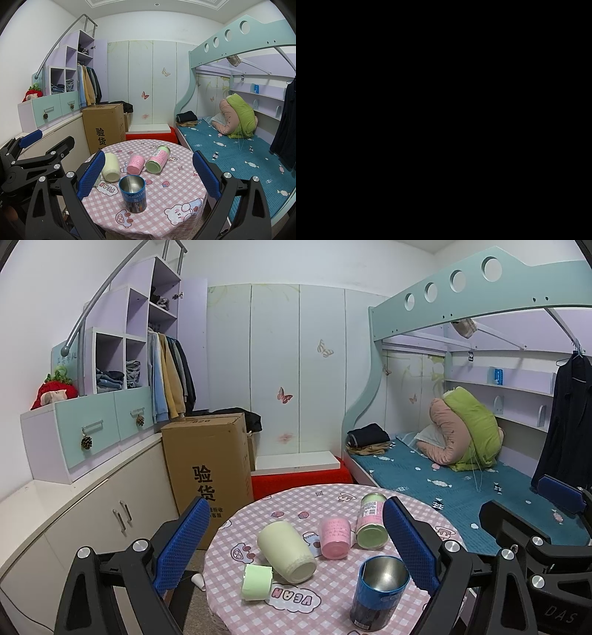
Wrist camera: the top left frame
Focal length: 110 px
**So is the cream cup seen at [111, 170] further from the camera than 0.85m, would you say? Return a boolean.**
false

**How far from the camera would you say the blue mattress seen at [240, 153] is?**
Close to 0.871m.

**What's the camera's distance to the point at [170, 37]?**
It's about 1.567m away.

